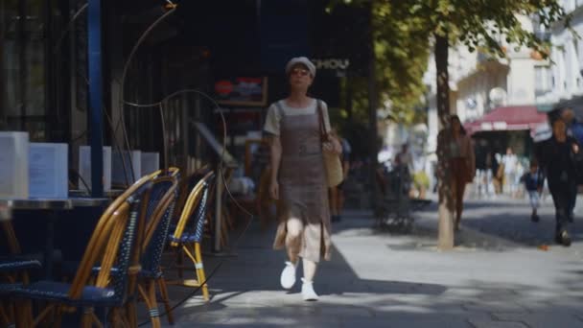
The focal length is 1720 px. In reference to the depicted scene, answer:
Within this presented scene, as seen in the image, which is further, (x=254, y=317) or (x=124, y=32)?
(x=124, y=32)

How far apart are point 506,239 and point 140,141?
22.3ft

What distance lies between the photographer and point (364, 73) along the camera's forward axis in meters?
40.6

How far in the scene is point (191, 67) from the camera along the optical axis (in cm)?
2846

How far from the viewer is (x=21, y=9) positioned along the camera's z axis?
13341mm

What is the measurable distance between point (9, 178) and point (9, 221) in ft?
3.41

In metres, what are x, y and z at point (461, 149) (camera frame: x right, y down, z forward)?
(2.68, -0.23, 27.08)

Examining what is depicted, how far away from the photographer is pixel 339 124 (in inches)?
2462

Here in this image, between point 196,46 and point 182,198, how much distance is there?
33.6 feet

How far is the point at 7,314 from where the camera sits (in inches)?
387

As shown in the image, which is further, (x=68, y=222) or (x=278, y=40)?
(x=278, y=40)

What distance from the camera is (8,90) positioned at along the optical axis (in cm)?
1286

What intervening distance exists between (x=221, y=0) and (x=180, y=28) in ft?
2.71

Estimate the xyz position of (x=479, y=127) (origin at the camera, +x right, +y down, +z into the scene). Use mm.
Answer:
(8549, -1675, 78150)

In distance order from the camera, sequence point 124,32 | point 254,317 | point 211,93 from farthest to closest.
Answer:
1. point 211,93
2. point 124,32
3. point 254,317

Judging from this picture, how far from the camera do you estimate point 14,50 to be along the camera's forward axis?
13132 mm

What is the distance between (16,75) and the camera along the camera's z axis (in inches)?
518

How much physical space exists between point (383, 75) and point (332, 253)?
28.8 metres

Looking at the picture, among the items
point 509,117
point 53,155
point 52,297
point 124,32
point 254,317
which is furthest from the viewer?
point 509,117

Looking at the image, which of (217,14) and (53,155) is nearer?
(53,155)

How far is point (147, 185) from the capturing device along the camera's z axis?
25.3 ft

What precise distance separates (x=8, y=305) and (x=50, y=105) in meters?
4.67

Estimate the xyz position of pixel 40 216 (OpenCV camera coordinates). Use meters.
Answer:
(-1.52, 0.32, 10.42)
